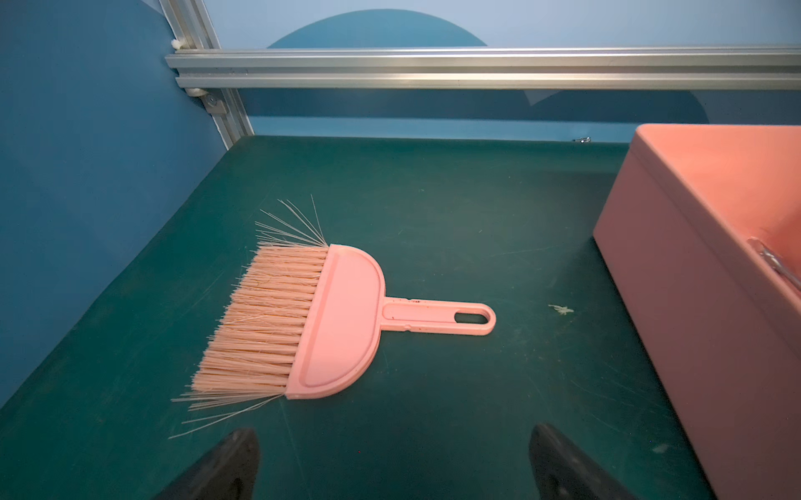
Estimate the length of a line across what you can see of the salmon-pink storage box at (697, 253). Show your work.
Physical span ≈ 19.9 cm
Edge pixels: (697, 125), (697, 454)
Span in pixels = 454 − 125 = 329 px
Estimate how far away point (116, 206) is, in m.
0.28
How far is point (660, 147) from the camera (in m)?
0.18
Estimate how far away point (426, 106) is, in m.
0.38
